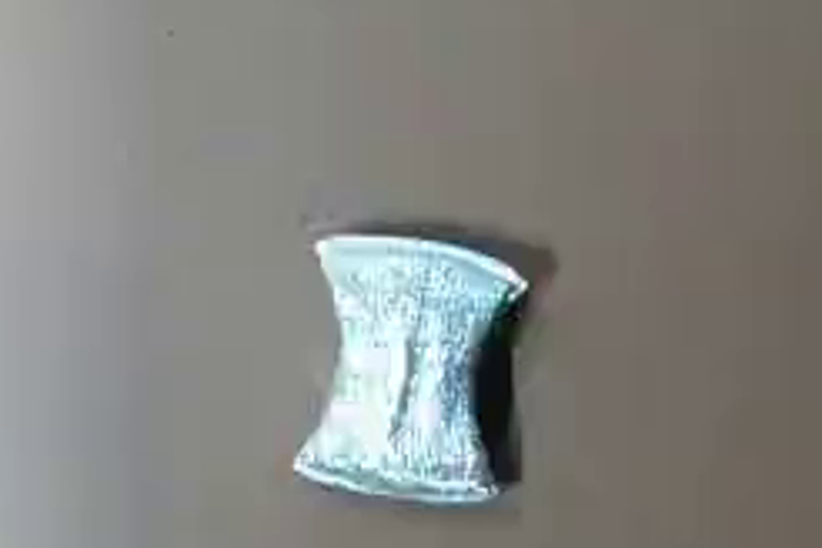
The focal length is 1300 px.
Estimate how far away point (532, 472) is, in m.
0.613
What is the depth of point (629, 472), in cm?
61.2
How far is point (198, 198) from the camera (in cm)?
59.6
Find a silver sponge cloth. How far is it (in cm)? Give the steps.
Position in the image: (416, 375)
Opposite edges: (397, 500), (425, 237)
Size in pixels = √((425 − 397)² + (500 − 237)²) = 264 px
Actual size ≈ 12.3 cm
Depth = focal length × actual size / size in pixels = 1300 × 12.3 / 264 = 60.6 cm
